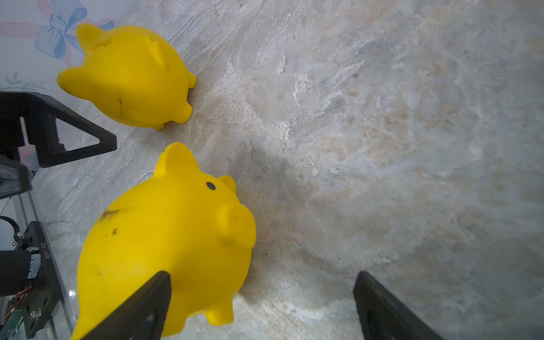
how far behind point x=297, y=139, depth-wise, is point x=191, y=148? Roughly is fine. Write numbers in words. Fifty-five millimetres
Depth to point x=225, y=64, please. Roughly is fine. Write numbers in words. Two hundred sixty-two millimetres
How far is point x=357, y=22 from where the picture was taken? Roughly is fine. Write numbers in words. One hundred ninety-seven millimetres
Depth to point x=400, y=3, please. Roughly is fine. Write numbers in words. One hundred eighty-four millimetres
